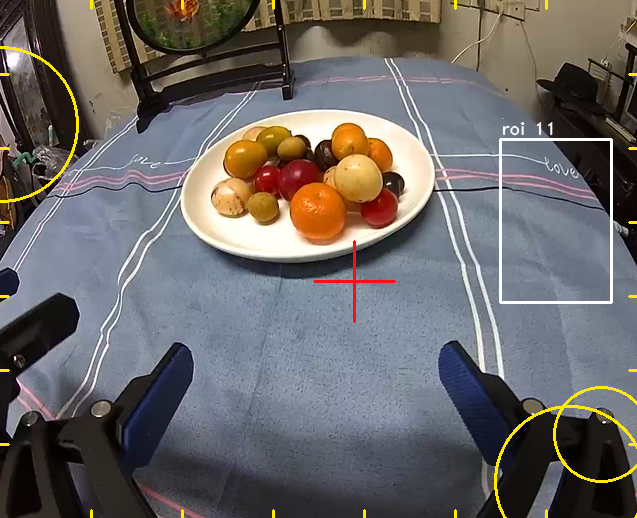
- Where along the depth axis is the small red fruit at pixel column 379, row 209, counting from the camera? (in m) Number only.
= 0.236
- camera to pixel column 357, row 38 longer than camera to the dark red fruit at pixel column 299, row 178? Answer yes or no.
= Yes
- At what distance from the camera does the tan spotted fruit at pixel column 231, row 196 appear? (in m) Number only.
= 0.266
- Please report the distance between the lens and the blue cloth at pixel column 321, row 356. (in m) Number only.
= 0.189
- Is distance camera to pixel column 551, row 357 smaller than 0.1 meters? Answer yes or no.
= No
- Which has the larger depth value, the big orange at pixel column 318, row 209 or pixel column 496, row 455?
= big orange at pixel column 318, row 209
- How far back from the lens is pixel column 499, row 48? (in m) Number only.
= 0.823
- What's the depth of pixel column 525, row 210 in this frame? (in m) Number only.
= 0.246
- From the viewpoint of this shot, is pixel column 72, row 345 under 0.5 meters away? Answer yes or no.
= Yes
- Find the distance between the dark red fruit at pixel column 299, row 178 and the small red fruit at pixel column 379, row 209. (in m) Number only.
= 0.073
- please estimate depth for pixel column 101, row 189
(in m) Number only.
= 0.369
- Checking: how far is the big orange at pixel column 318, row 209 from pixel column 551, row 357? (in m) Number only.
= 0.212
